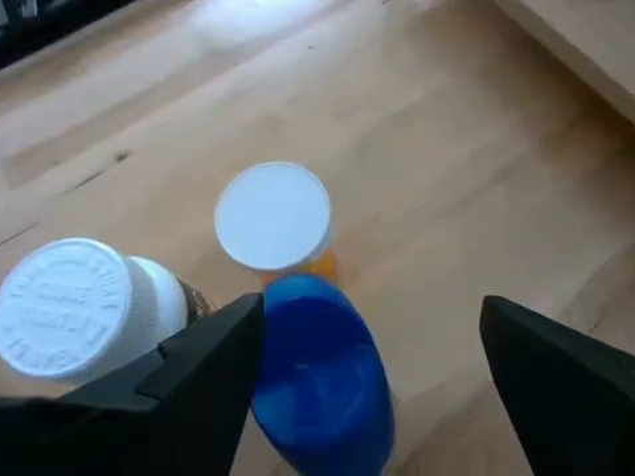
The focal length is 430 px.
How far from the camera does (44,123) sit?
27.9 cm

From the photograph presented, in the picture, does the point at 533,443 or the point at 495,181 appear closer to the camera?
the point at 533,443

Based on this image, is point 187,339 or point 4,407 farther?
point 187,339

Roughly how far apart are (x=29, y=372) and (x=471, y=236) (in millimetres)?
197

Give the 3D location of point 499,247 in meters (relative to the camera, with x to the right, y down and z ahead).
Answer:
(0.097, 0.005, 0.222)

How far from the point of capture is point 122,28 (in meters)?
0.30

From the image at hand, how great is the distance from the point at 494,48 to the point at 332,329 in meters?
0.24

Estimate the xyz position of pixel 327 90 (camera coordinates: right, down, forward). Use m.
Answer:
(0.007, -0.092, 0.267)

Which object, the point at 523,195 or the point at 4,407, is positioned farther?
the point at 523,195

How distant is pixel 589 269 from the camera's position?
21.3cm

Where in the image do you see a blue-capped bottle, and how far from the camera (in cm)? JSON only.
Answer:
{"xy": [320, 377], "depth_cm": 10.7}

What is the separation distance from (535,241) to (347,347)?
15.9 centimetres

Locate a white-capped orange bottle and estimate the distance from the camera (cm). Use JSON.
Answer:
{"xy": [274, 218], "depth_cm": 16.5}

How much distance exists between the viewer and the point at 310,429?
0.336ft

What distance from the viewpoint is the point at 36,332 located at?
5.09 inches

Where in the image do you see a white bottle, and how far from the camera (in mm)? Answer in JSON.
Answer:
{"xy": [69, 306], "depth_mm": 131}

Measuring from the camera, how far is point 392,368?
0.682 feet

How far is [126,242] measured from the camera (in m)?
0.24

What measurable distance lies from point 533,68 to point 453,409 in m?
0.21

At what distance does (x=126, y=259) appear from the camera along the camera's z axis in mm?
139
